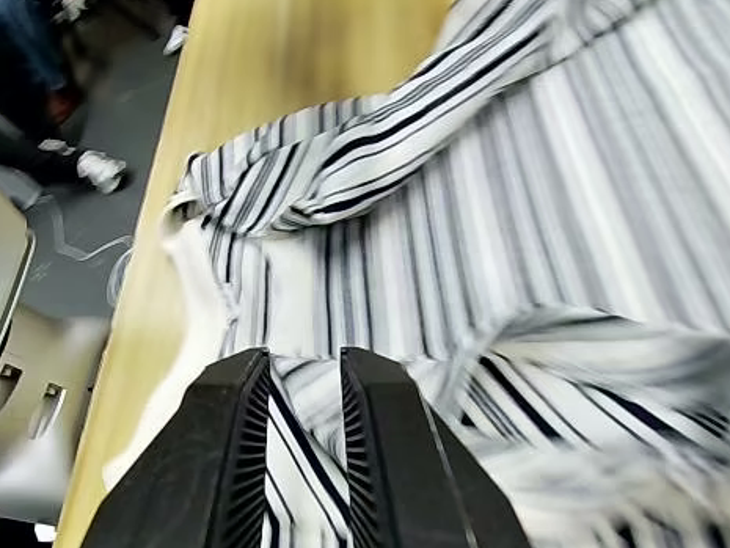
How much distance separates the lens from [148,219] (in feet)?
0.917

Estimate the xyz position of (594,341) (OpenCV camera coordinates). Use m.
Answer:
(0.066, 0.020, 0.146)

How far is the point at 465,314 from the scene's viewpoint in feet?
0.559

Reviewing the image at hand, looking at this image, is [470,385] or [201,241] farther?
[201,241]

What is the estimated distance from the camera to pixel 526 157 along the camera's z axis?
200mm

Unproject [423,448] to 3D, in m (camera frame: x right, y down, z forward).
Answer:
(0.008, 0.024, 0.064)

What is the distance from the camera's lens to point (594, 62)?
21.5 cm

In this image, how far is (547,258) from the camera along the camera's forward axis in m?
0.172

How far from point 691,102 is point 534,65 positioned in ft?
0.195

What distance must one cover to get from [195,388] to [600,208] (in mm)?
153

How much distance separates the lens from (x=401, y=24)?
0.286m

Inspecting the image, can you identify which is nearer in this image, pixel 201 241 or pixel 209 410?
pixel 209 410

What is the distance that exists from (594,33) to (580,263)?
0.112 meters

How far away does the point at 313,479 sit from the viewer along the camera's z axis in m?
0.150

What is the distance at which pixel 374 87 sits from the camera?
0.863ft

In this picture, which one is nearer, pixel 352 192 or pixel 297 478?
pixel 297 478

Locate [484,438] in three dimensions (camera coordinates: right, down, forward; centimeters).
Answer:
(3.6, 4.9, 14.2)

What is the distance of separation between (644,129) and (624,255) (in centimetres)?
5.5

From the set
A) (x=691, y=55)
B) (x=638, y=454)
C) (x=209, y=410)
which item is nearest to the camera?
(x=209, y=410)

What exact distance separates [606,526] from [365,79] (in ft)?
0.765

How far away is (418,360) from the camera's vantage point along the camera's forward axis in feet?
0.543

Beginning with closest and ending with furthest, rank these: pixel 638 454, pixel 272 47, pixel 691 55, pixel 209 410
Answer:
pixel 209 410
pixel 638 454
pixel 691 55
pixel 272 47
